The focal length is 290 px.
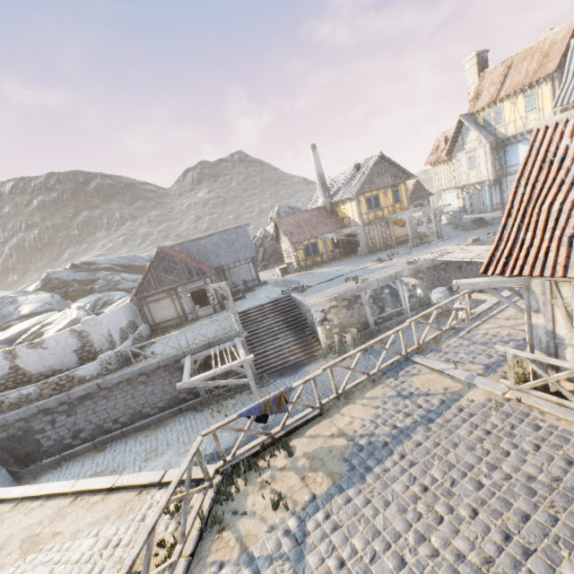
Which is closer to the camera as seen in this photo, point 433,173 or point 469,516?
point 469,516

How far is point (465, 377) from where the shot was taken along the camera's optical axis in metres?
7.91

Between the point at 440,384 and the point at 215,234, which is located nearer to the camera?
the point at 440,384

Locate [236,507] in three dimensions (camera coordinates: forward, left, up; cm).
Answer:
(609, 108, -467)

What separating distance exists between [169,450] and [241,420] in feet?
11.7

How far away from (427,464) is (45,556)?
8.37 m

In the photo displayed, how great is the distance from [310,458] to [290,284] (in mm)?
18831

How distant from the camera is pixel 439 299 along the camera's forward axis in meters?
18.2

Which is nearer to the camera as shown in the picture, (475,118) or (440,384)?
(440,384)

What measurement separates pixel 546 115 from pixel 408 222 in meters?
11.4

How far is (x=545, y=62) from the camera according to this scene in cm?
2003

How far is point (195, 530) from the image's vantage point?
5.77 metres

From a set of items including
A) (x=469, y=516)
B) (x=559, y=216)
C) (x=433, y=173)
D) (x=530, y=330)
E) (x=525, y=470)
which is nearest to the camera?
(x=469, y=516)

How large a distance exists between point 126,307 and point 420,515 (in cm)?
2015

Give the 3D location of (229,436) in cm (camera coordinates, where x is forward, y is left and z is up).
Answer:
(1332, 268, -693)

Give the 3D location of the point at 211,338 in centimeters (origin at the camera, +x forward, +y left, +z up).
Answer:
(1675, 442, -301)

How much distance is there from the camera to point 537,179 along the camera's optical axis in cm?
682

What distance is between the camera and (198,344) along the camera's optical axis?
54.3 feet

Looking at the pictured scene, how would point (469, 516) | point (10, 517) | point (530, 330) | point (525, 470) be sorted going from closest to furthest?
point (469, 516), point (525, 470), point (530, 330), point (10, 517)

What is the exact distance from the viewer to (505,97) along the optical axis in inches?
879

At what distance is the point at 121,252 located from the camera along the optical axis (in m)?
78.1

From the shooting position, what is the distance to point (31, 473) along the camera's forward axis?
14242mm

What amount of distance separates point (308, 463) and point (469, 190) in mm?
30250
